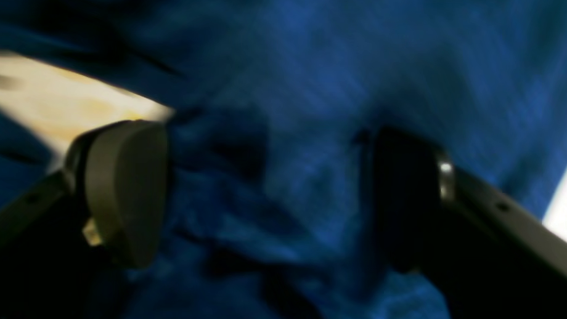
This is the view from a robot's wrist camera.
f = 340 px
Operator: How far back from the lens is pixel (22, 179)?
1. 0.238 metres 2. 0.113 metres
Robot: 2. 0.113 metres
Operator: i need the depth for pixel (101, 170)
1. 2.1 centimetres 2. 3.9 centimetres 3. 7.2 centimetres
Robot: 3. 7.2 centimetres
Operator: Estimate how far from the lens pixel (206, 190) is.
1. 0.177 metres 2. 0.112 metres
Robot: 2. 0.112 metres
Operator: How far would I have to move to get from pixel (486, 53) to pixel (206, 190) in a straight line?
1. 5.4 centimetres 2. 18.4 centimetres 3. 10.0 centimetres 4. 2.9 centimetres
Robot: 3. 10.0 centimetres
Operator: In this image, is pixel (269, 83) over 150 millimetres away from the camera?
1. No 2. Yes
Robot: 1. No
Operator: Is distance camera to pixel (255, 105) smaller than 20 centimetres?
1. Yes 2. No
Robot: 1. Yes
